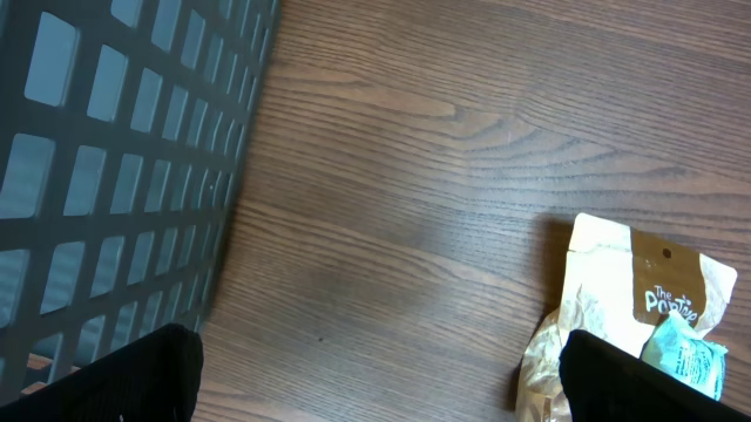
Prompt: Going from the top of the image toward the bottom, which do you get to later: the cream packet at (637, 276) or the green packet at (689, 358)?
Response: The green packet

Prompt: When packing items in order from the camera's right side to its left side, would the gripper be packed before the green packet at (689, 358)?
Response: No

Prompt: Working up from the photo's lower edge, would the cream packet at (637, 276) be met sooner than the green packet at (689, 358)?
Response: No

